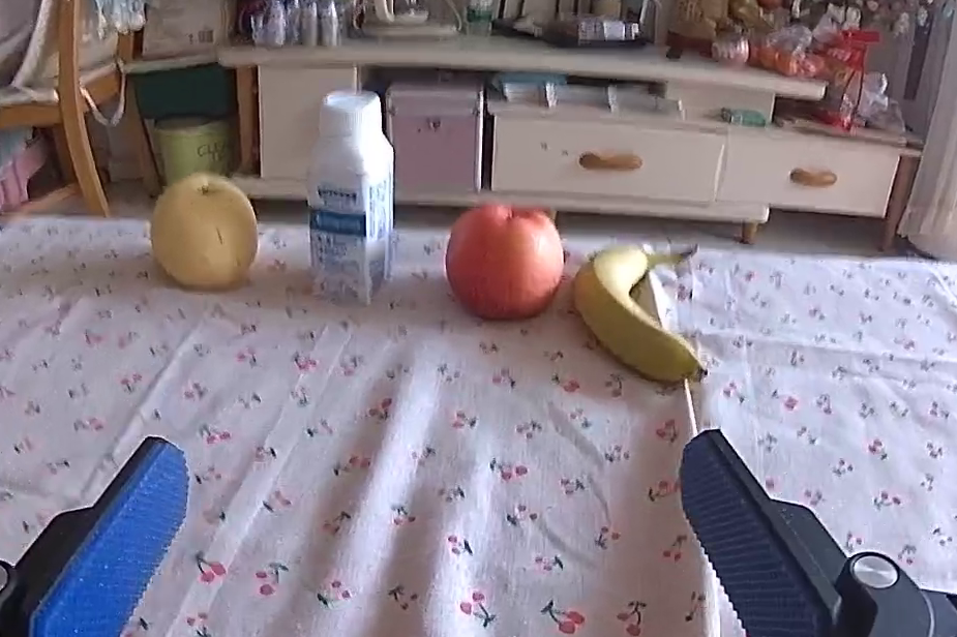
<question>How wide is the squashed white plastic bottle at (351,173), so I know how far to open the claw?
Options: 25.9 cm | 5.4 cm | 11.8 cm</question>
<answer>5.4 cm</answer>
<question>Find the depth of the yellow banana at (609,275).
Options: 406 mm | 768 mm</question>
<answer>406 mm</answer>
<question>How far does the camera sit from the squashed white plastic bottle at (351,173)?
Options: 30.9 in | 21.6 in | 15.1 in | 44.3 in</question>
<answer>15.1 in</answer>
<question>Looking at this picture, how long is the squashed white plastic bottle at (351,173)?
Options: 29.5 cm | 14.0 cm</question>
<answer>14.0 cm</answer>
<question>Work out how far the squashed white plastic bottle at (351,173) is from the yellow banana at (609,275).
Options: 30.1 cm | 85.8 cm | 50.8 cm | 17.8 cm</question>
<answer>17.8 cm</answer>
